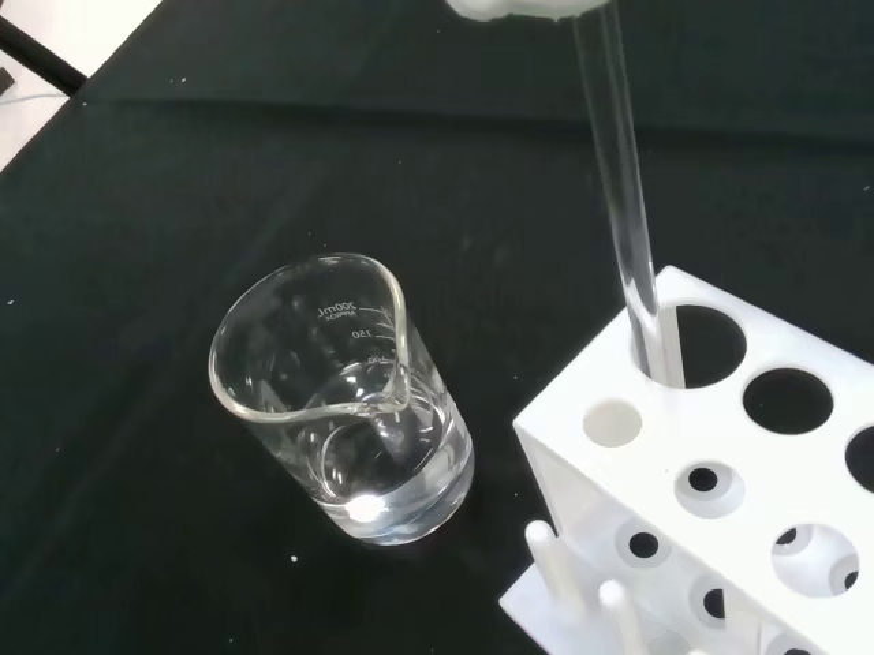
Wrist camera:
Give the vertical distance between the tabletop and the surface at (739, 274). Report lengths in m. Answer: 0.000 m
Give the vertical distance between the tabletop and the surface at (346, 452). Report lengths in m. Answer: 0.073 m
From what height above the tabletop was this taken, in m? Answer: 0.290 m
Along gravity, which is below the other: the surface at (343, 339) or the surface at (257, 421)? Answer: the surface at (343, 339)
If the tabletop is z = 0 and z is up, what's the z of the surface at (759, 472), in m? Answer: 0.090 m
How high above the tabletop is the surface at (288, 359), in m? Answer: 0.066 m
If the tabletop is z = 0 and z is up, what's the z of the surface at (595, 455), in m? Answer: 0.089 m
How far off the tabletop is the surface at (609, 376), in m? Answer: 0.091 m
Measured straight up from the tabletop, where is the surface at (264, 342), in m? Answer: 0.081 m
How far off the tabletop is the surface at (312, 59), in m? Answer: 0.000 m
